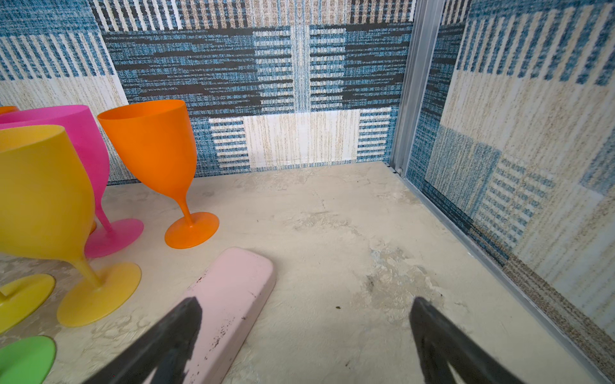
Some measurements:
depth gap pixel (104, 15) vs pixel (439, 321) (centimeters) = 27.7
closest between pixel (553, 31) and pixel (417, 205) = pixel (553, 31)
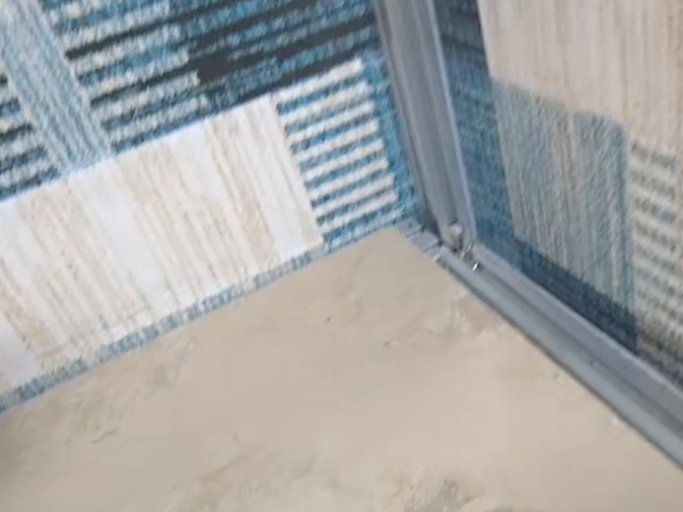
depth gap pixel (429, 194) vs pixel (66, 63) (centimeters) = 7.5
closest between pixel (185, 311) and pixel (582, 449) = pixel (582, 449)
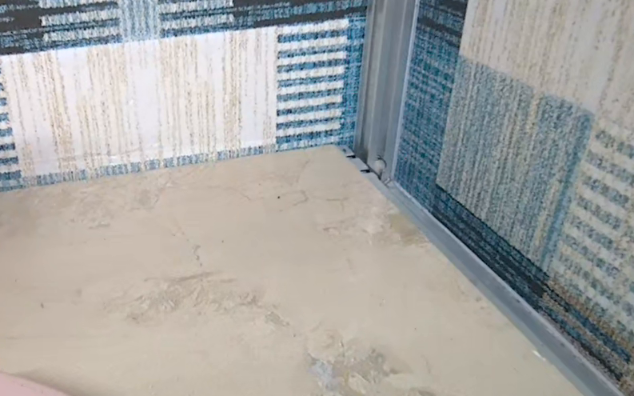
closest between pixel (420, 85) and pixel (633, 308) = pixel (633, 308)
